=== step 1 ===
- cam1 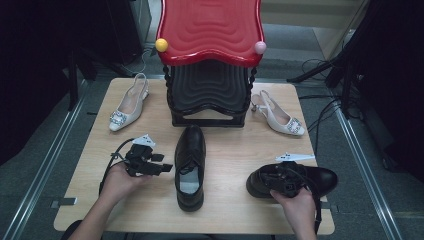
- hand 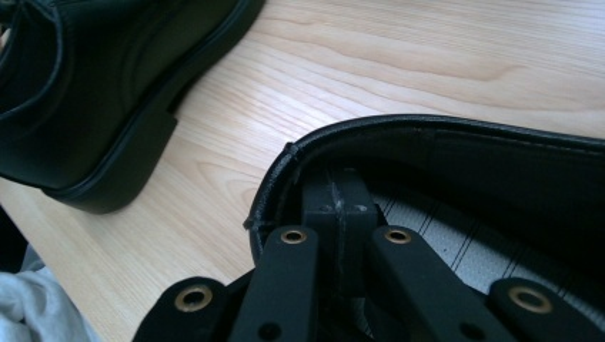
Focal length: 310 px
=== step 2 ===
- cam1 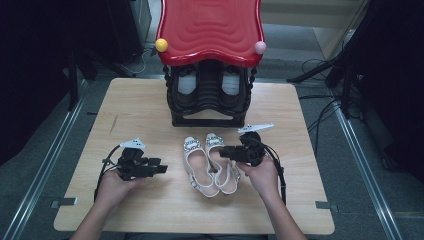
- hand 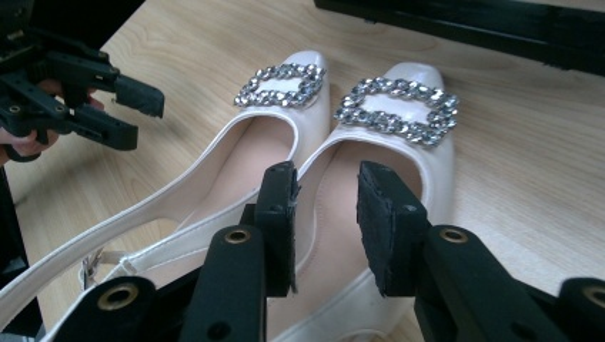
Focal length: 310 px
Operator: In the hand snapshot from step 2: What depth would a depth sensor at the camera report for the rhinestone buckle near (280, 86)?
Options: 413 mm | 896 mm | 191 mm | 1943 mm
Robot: 191 mm
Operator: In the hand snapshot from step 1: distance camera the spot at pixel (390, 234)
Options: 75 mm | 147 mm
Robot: 75 mm
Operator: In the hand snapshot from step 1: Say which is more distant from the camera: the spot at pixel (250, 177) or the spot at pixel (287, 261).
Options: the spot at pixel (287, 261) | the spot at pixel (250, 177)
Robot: the spot at pixel (250, 177)
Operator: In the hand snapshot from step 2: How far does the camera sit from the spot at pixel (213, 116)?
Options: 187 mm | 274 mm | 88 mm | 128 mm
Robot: 274 mm
